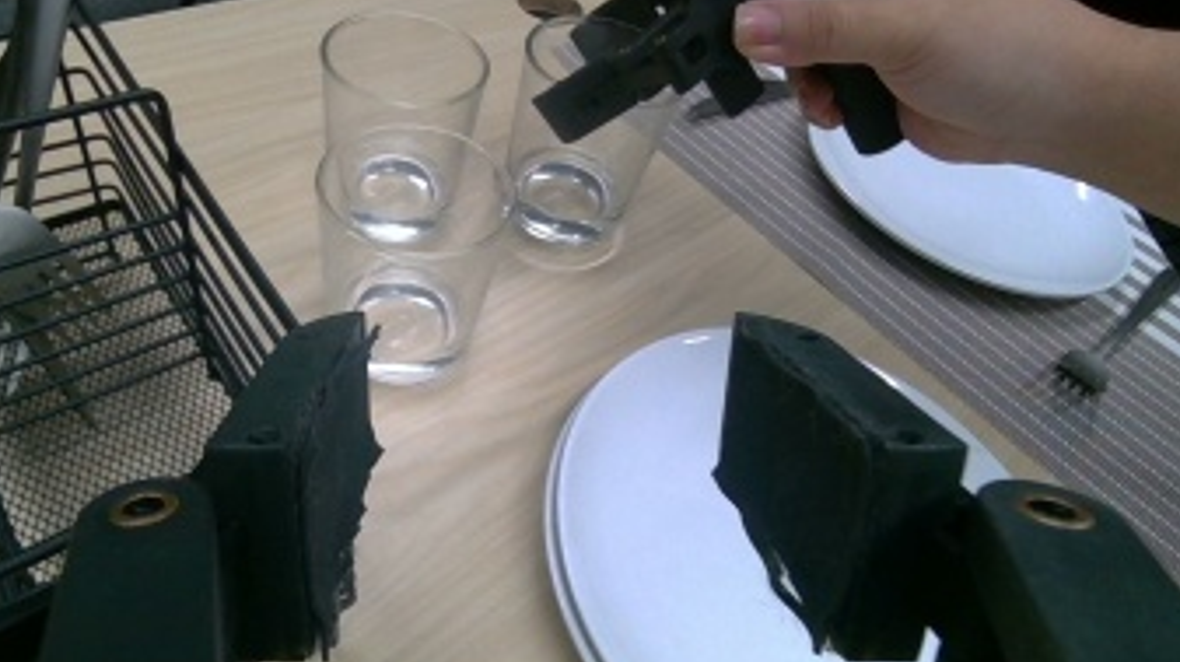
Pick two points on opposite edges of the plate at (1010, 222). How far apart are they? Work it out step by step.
Actual size ≈ 17.5 cm
Opposite edges: (847, 195), (1128, 252)
Apparent size = √((1128 - 847)² + (252 - 195)²) = 287 px
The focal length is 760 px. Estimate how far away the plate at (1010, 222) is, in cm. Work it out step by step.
Distance from the camera = focal length · actual size / apparent size = 760 · 17.5 / 287 = 46.3 cm
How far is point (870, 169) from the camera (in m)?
0.475
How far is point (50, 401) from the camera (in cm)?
29.1
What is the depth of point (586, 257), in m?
0.386
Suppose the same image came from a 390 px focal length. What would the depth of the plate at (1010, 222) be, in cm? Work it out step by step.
Distance from the camera = focal length · actual size / apparent size = 390 · 17.5 / 287 = 23.8 cm
